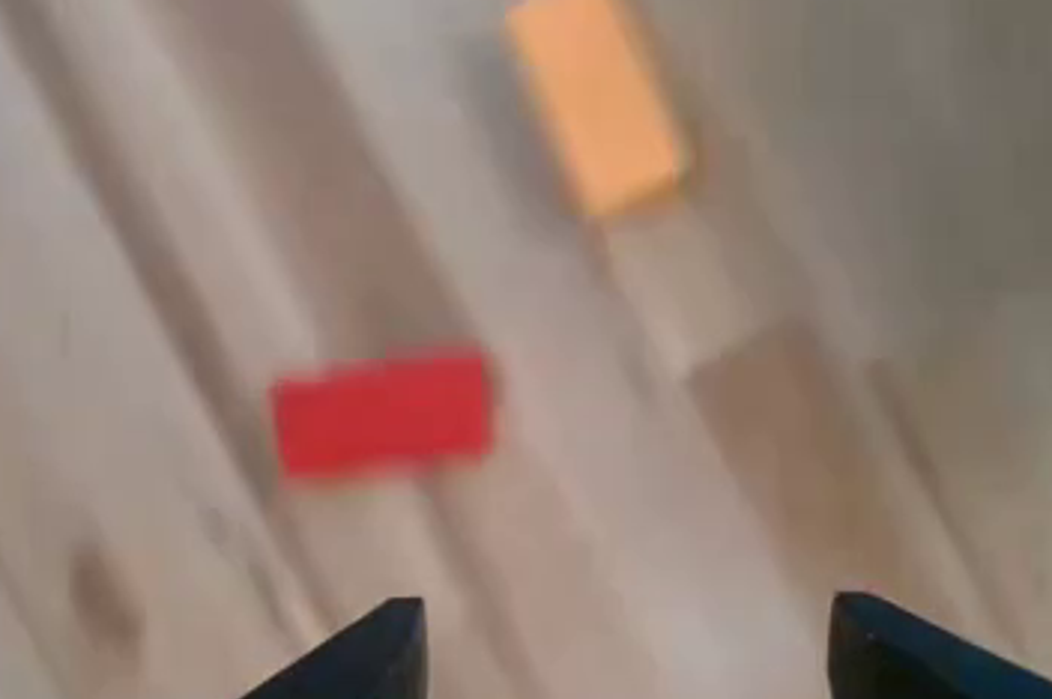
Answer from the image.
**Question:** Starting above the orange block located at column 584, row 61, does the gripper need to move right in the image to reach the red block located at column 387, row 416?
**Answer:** no

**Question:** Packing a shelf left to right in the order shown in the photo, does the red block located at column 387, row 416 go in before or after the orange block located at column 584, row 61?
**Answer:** before

